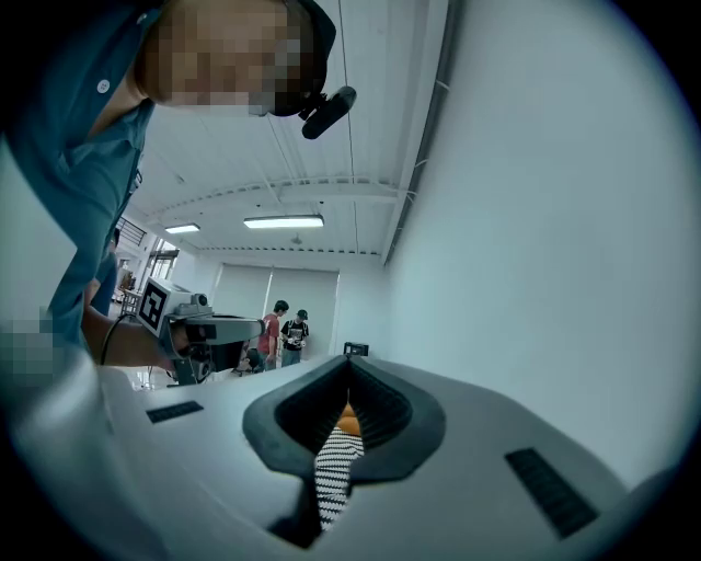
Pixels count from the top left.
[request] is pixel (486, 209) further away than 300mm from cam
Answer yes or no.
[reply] Yes
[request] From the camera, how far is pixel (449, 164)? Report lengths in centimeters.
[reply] I'd estimate 80.5cm.
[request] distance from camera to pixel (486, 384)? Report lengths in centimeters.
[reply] Roughly 46.7cm.
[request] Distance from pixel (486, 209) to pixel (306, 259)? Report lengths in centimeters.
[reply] The distance is about 347.5cm.
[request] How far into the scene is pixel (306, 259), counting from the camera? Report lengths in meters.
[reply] Somewhere near 3.631m.
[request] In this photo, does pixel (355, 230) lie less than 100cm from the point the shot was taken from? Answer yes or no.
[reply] No
